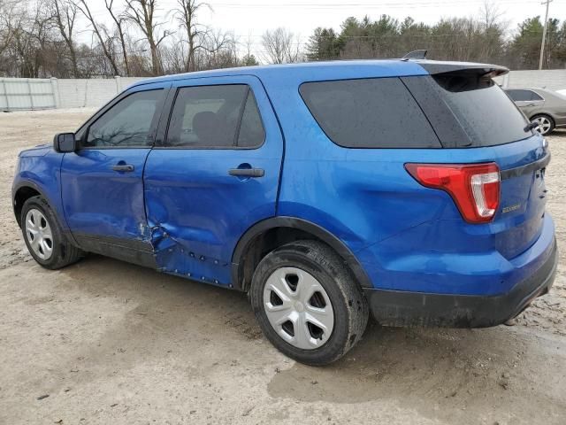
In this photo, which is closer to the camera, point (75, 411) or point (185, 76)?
point (75, 411)

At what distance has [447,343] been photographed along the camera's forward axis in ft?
10.7

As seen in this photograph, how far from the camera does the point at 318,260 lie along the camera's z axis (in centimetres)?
278

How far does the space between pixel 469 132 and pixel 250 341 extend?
1.93m

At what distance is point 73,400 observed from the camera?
2.73 metres

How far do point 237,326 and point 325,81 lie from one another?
72.0 inches

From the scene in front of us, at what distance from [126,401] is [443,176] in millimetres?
2078

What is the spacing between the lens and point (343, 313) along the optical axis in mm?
2732

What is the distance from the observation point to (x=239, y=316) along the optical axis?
146 inches

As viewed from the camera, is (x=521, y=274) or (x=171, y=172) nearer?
(x=521, y=274)

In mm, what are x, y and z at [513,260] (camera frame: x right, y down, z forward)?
(1188, 249, 2518)

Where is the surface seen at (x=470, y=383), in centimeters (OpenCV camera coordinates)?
(108, 98, 280)

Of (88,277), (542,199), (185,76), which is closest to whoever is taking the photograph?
(542,199)

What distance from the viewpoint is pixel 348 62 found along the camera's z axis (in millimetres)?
2857

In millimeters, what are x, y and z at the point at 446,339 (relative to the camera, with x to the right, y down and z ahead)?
(1099, 855, 3289)

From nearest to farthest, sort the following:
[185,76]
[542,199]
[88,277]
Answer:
[542,199] → [185,76] → [88,277]

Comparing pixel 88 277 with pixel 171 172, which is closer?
pixel 171 172

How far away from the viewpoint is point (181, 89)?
3.57 m

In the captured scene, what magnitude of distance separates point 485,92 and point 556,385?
1.71 meters

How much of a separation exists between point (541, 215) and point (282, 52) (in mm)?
52242

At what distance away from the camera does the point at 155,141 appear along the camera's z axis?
3.60 m

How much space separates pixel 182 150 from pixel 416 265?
180 centimetres

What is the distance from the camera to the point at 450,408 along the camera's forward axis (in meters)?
2.58
